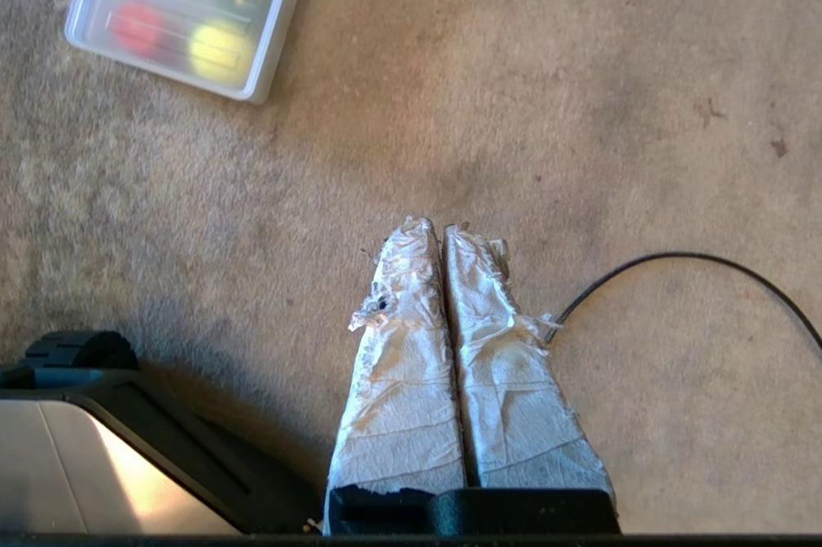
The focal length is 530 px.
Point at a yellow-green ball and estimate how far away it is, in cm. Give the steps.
Location: (219, 48)
Edges: (188, 42), (250, 62)
Span in pixels = sqrt((250 - 188)^2 + (62 - 42)^2) = 65 px
Physical span ≈ 6.3 cm
Distance = focal length * physical span / span in pixels = 530 * 6.3 / 65 = 51.4 cm
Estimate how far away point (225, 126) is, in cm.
55.7
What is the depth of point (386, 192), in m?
0.559
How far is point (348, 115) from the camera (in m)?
0.554
